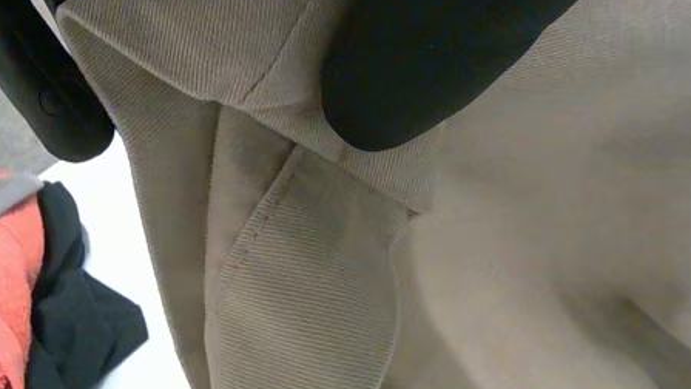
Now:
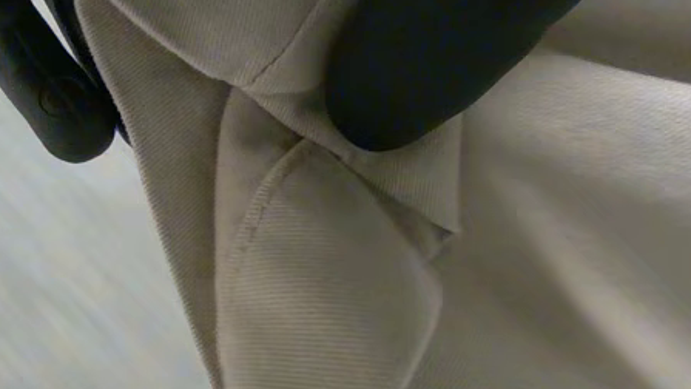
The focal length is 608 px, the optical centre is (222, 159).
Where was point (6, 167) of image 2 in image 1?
out of view
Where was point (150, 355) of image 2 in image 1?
out of view
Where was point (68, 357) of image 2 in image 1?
out of view
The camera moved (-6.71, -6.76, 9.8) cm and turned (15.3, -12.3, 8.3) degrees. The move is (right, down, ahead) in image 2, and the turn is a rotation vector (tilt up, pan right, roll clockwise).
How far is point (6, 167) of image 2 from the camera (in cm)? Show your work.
Match in image 1: out of view, so can't triangulate
Estimated depth ≈ 54.4 cm
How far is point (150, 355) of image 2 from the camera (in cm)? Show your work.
Match in image 1: out of view, so can't triangulate
Estimated depth ≈ 56.9 cm
